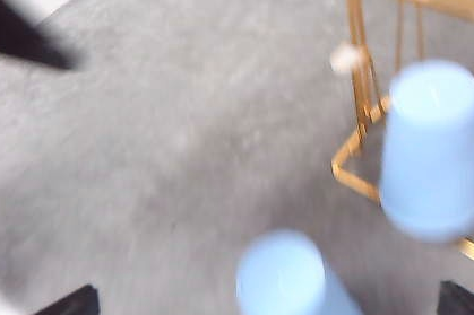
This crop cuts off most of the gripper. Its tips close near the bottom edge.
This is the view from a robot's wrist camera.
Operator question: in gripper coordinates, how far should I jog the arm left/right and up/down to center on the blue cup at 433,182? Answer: Right by 11.5 cm and down by 6.0 cm.
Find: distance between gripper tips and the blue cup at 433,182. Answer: About 26.2 cm.
